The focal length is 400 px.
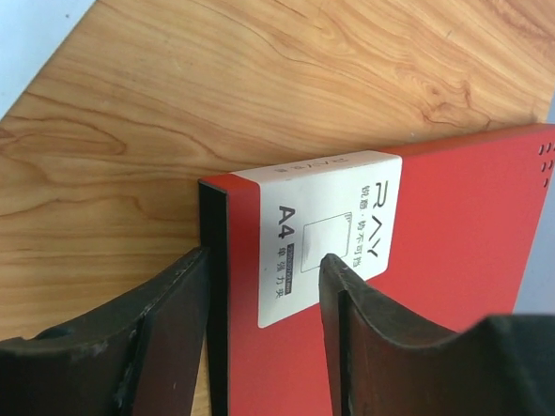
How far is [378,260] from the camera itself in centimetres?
19.2

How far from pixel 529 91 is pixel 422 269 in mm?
185

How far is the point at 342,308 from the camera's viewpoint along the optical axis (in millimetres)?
95

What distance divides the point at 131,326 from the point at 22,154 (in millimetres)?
64

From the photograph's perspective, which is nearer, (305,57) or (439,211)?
(305,57)

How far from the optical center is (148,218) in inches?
5.38

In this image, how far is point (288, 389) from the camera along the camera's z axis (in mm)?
180

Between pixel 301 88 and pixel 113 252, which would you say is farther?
pixel 301 88

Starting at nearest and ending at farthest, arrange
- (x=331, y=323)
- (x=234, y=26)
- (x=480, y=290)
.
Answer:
1. (x=331, y=323)
2. (x=234, y=26)
3. (x=480, y=290)

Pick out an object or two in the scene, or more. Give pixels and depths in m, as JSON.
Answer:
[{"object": "red folder", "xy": [449, 240], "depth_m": 0.234}]

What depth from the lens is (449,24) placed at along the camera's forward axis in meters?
0.219

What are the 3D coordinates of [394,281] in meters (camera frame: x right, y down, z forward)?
(0.061, 0.038, 0.208)

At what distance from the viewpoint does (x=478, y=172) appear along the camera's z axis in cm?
23.3

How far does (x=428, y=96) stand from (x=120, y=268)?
0.597 feet

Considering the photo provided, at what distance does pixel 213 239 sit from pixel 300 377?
82 mm

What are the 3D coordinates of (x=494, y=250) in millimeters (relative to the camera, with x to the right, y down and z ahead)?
(156, 30, 287)

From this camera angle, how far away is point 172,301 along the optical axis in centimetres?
10.0

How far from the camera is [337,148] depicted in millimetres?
187
